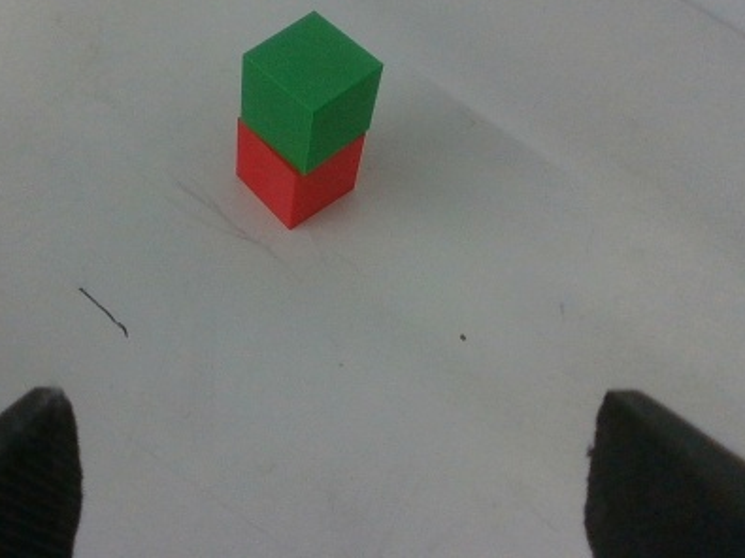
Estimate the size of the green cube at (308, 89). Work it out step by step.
Physical size ≈ 7.1 cm
Edges: (260, 46), (360, 135)
Size in pixels = √((360 - 260)² + (135 - 46)²) = 134 px
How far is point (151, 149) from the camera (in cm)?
50.7
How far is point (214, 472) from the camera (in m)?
0.400
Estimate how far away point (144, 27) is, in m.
0.566
